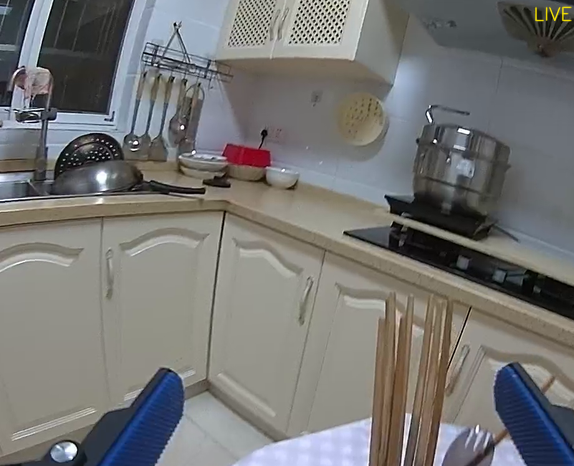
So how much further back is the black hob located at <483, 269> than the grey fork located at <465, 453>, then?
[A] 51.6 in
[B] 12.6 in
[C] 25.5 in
[C]
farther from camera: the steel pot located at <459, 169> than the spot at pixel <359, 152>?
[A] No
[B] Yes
[A]
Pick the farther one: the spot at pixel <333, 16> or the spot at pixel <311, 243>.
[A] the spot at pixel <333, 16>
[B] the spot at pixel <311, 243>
[A]
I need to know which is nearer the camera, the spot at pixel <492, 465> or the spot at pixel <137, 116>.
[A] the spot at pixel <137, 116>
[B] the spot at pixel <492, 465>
[B]
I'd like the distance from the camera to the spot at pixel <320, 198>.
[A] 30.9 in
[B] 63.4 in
[B]
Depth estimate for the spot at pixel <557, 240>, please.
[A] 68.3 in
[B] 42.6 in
[B]
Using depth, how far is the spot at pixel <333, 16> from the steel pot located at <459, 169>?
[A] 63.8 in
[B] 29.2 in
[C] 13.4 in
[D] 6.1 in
[B]
